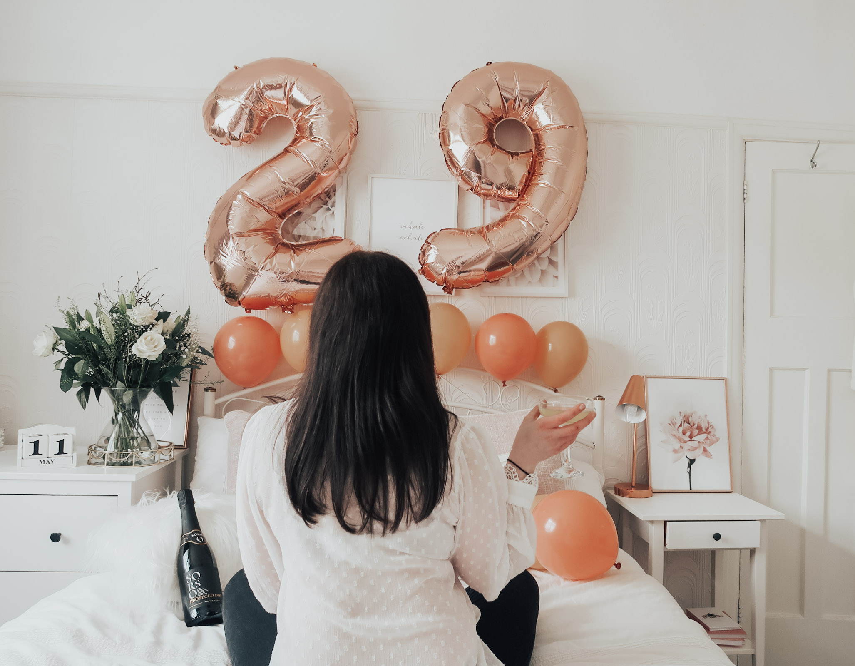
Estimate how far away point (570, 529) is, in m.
1.439
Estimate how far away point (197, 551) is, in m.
1.317
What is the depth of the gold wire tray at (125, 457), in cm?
178.6
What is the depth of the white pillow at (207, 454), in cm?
188.2
